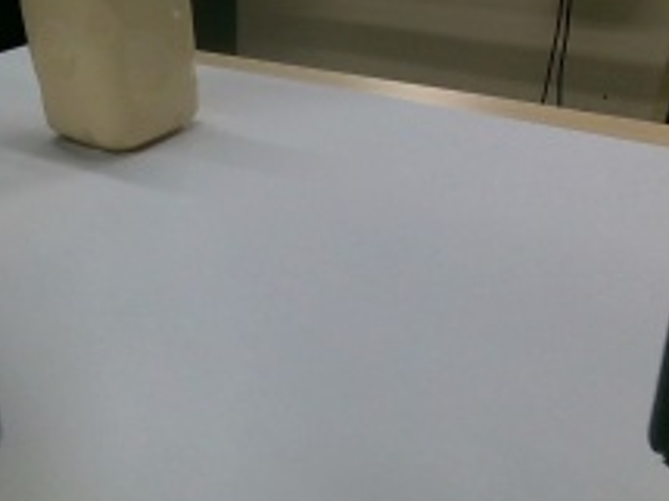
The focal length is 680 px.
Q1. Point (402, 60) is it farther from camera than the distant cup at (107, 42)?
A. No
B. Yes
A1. B.

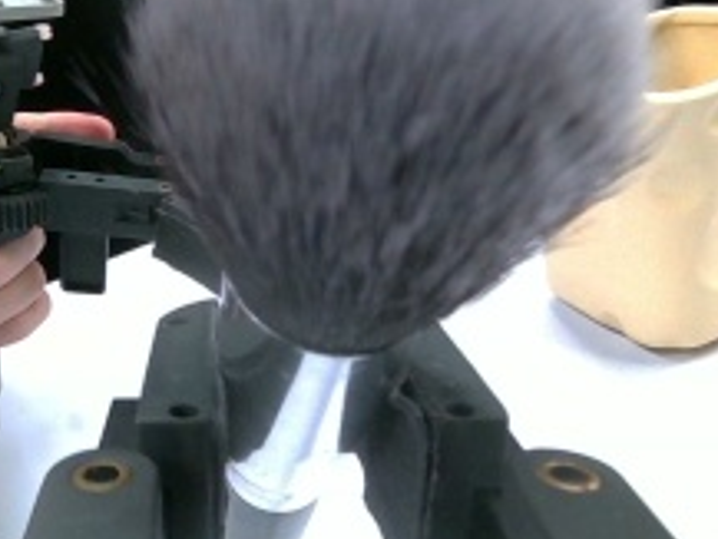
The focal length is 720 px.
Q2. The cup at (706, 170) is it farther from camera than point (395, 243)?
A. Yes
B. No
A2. A.

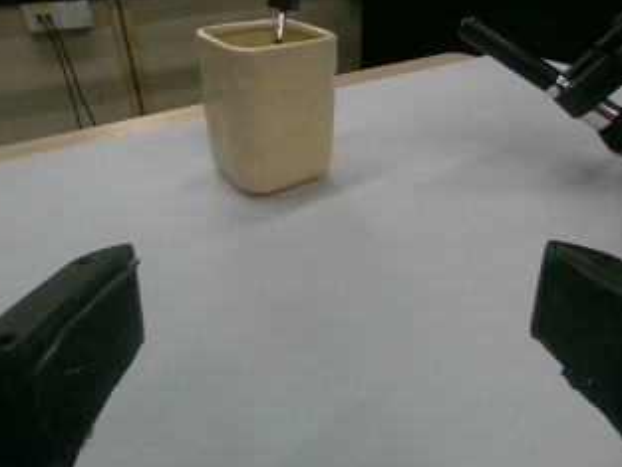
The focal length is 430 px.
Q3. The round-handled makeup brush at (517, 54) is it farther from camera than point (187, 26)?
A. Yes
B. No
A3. B.

